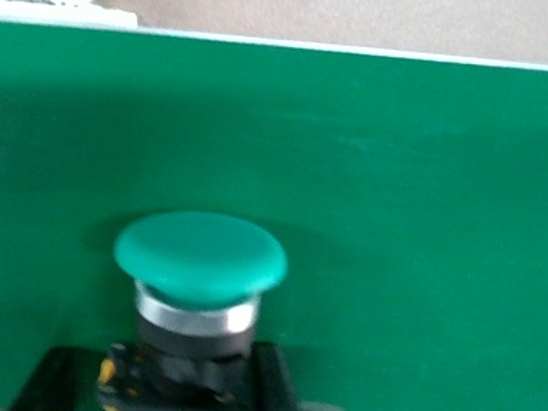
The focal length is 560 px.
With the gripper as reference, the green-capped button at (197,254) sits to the right.
